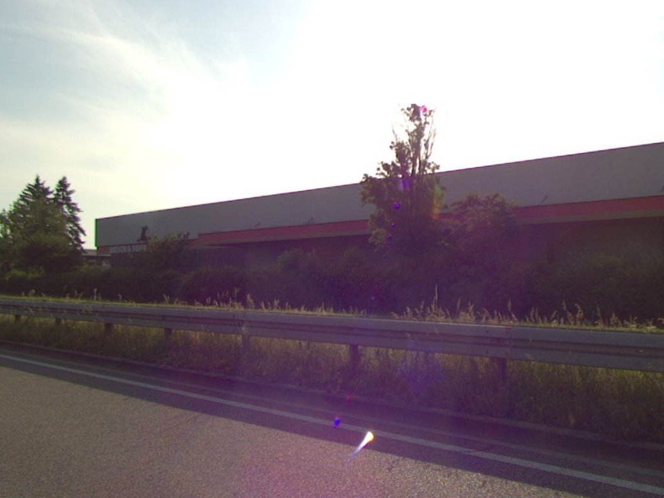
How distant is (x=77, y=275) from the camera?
6534 centimetres

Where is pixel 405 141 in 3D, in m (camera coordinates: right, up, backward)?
(4.12, 5.82, -36.08)

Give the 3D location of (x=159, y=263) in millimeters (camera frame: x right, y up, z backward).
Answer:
(-14823, -1228, -57014)

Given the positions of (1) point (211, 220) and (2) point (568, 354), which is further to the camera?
(1) point (211, 220)

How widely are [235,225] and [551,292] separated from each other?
3911 cm

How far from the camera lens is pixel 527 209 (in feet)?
120

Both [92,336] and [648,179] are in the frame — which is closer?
[92,336]

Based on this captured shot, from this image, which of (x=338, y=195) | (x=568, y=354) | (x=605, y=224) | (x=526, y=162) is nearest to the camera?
(x=568, y=354)

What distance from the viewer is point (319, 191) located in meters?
54.7

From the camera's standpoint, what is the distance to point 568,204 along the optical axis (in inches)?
1366

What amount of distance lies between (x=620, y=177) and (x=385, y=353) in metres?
33.6

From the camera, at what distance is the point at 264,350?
847 centimetres

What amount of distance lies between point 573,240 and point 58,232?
60.6m

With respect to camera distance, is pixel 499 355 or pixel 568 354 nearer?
pixel 568 354

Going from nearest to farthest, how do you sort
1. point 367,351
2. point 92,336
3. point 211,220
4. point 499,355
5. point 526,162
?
point 499,355 < point 367,351 < point 92,336 < point 526,162 < point 211,220

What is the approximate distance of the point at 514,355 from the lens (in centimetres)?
600

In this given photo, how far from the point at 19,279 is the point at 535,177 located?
60.8 meters

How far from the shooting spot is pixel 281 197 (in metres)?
58.1

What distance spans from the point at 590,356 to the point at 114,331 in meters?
8.61

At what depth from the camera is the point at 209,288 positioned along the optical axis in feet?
157

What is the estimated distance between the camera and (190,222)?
6811 cm

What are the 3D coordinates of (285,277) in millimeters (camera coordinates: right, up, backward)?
(-2922, -1816, -42183)

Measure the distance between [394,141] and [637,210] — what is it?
13498mm
